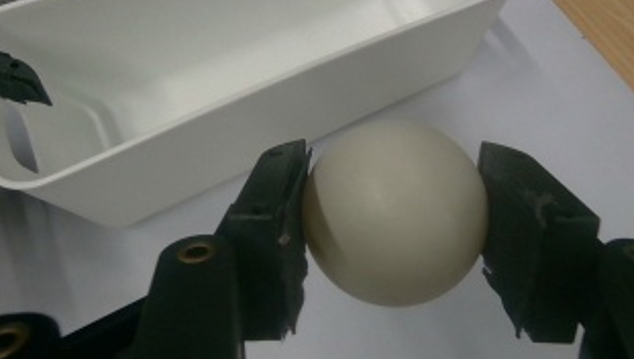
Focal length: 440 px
Please estimate how far the spot at (x=86, y=298) lies from the white table sheet near (x=551, y=105). Report lengths in cm. Answer: 32.3 cm
Using depth, how far is the spot at (x=149, y=90) from the spot at (x=251, y=80)? Report lengths in cm. Answer: 6.8 cm
The white table sheet near (x=551, y=105) is less than 10 cm from camera, true? True or false? Answer: false
Is the spot at (x=86, y=298) nearer to the point the photo was taken from than the spot at (x=251, y=80)? True or false? Answer: true
Camera-to-spot at (x=149, y=90) range? Report lengths in cm. Answer: 30.2 cm
What distance is the spot at (x=630, y=135) from the camera at? Report lengths in cm. Answer: 29.7 cm
How far does the spot at (x=182, y=225) sit from the spot at (x=451, y=64)? Report lengths in cm. Answer: 19.7 cm
